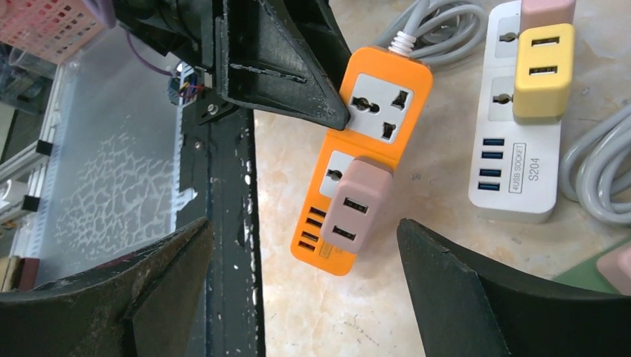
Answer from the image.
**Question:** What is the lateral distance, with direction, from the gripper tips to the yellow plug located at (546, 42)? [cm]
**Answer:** 13.1 right

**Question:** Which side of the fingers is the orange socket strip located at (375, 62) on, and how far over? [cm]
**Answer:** 3.8 right

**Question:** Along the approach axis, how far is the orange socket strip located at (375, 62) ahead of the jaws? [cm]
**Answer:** 8.7

